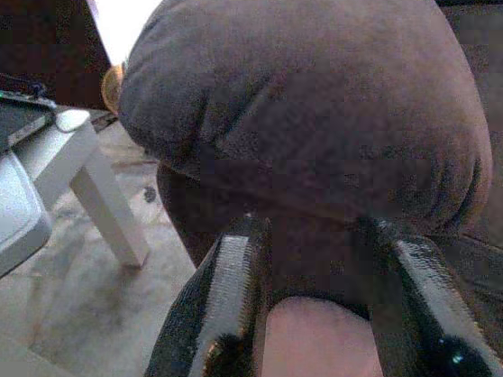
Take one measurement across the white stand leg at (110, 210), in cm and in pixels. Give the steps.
Physical size ≈ 6.7 cm
Edges: (94, 221), (125, 202)
Size in the image = sqrt((125 - 94)^2 + (221 - 202)^2) = 36 px
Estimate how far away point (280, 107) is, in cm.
20.5
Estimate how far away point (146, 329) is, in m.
0.735
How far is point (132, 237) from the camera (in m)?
0.772
